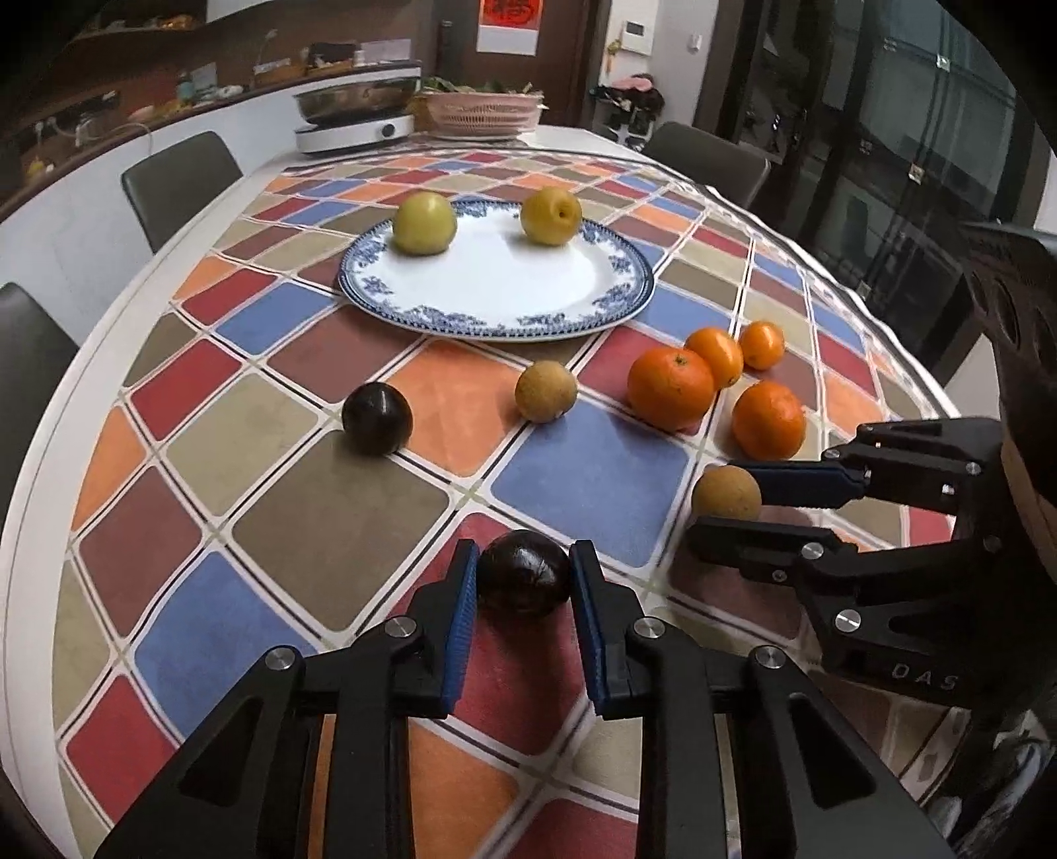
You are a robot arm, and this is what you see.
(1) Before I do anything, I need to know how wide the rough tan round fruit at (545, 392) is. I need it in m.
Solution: Approximately 0.027 m
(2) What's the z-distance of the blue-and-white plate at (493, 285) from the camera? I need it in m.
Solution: Approximately 0.245 m
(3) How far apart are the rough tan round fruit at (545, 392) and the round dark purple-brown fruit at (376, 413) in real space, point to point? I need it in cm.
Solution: Approximately 6.8 cm
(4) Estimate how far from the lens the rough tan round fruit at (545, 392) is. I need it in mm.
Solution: Approximately 165 mm
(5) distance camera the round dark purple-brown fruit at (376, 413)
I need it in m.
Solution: Approximately 0.148 m
